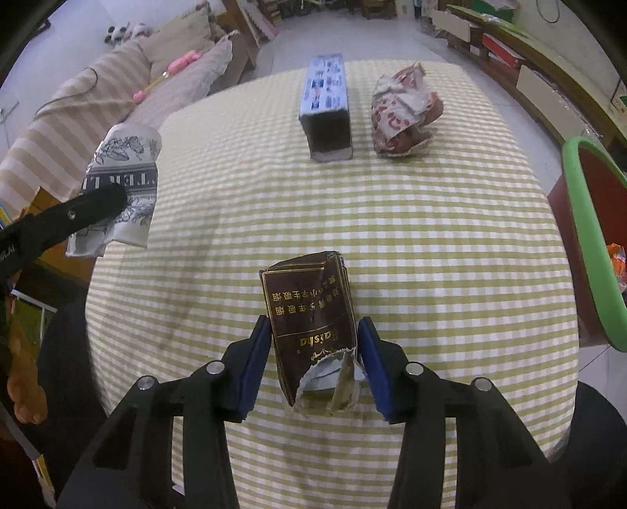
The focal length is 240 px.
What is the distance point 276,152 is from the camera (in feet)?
0.709

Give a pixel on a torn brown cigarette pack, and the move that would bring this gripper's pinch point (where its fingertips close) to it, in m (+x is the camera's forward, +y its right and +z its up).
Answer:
(310, 305), offset (-0.020, -0.002, 0.018)

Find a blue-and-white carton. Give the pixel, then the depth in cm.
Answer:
(325, 106), 15.0 cm

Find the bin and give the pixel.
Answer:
[588,235]

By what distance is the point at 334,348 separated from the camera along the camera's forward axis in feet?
0.352

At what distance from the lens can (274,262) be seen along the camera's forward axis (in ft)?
0.564

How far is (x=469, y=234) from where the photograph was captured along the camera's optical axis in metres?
0.143

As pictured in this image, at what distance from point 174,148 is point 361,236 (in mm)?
310

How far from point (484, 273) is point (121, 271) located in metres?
0.351

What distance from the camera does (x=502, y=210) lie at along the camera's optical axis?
14.1cm

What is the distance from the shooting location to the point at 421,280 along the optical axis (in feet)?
0.466

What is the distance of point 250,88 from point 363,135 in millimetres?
240

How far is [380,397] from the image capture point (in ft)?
0.247

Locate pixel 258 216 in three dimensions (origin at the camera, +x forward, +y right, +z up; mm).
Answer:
(191, -44, 39)

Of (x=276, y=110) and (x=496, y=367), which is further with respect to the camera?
(x=276, y=110)

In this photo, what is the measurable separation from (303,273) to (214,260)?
0.107 meters

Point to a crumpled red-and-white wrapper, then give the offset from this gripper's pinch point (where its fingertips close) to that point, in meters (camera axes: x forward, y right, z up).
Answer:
[404,114], offset (0.013, 0.066, 0.147)

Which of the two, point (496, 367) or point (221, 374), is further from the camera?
point (496, 367)

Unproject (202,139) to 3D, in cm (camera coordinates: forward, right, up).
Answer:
(26.8, -14.8, 16.9)

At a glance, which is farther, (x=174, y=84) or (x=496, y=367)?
(x=174, y=84)

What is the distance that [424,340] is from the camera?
0.129 metres
